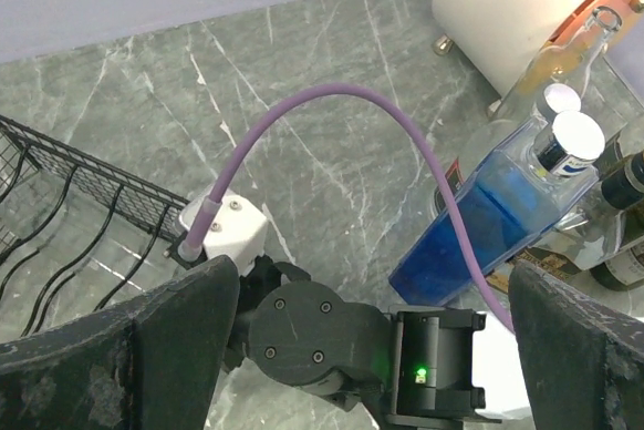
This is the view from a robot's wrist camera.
> Is 20 centimetres forward too short, in the sense that the gripper's fingertips would stop short of the blue bottle @ x=535, y=175? (Y/N)
N
> which way from the jaws is the blue bottle @ x=535, y=175 in the image, right or left?
Right
